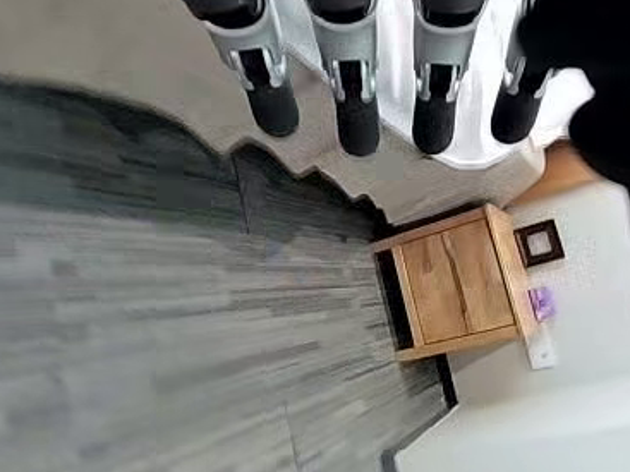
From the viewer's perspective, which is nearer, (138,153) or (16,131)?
(16,131)

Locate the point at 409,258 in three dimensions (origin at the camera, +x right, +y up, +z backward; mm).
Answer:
(269, -64, -1499)

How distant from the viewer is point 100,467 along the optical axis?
0.730 meters

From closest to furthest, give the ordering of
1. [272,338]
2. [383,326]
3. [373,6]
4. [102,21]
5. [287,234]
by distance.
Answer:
[373,6] → [102,21] → [272,338] → [287,234] → [383,326]

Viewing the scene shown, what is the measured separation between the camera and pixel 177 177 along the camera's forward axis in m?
0.981

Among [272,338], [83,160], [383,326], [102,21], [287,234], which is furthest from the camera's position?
[383,326]

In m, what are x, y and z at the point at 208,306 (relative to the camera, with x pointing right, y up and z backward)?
(-0.180, -0.122, -0.961)

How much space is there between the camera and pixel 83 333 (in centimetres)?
75.7

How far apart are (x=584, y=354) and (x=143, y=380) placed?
49.98 inches

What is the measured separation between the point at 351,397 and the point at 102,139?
30.08 inches

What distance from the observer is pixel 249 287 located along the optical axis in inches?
41.71

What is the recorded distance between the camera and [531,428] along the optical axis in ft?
3.974

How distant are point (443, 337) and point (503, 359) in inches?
13.25

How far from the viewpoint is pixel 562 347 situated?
1551 mm

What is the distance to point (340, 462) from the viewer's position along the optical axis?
1155mm

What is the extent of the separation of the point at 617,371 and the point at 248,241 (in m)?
1.146

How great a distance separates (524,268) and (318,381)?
0.801 metres

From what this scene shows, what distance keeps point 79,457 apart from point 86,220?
12.33 inches

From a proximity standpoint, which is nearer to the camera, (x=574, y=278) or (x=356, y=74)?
(x=356, y=74)

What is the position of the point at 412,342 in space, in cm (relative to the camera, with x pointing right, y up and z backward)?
(30.0, -32.7, -161.5)

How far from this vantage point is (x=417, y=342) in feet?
4.853

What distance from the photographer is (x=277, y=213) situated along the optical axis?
3.920 feet
